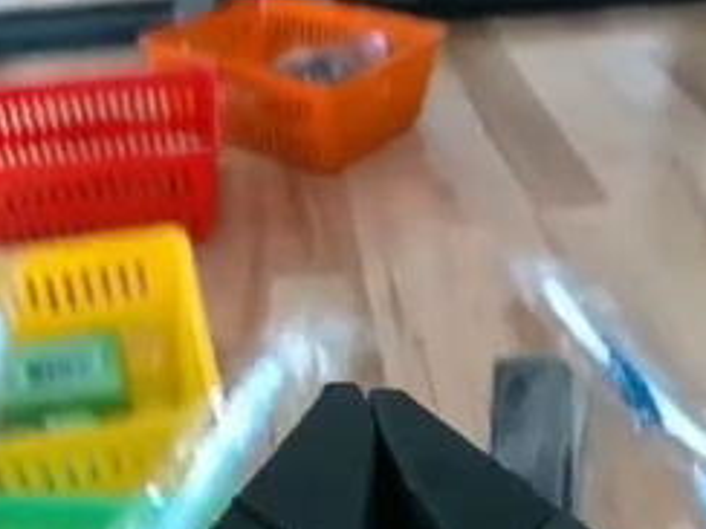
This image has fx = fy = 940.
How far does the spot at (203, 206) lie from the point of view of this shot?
approximately 456 mm
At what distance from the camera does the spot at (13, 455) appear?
approximately 260 mm
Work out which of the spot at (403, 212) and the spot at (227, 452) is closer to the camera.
the spot at (227, 452)
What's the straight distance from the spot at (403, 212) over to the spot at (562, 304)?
approximately 114 mm
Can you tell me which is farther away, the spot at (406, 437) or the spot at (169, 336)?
the spot at (169, 336)
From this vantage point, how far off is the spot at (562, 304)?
approximately 403 mm
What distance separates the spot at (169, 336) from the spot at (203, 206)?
approximately 106 mm
